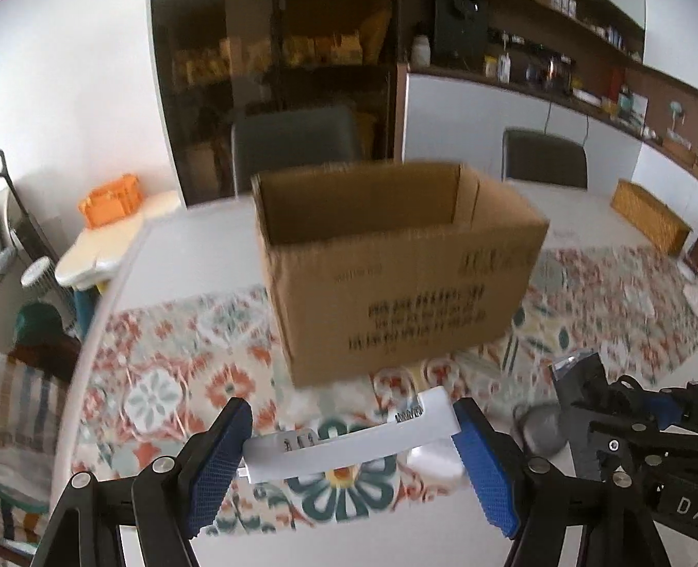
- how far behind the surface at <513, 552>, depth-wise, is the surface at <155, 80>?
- 730 mm
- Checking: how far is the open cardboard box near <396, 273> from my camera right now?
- 211 mm
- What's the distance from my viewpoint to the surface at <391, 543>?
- 176 mm
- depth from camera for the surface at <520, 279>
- 255 mm
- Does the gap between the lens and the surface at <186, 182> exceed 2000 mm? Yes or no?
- no
